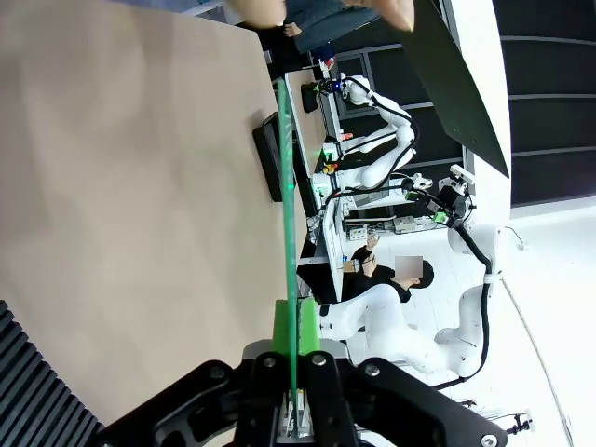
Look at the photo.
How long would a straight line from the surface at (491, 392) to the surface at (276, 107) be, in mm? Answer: Close to 2403 millimeters.
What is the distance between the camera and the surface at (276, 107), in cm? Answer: Roughly 85.7 centimeters.
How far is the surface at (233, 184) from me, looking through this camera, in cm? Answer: The camera is 53.6 centimeters from the surface at (233, 184).
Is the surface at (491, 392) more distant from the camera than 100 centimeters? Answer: Yes
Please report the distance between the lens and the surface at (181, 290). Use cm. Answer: The depth is 35.5 centimeters.
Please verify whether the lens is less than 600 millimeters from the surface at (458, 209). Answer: No
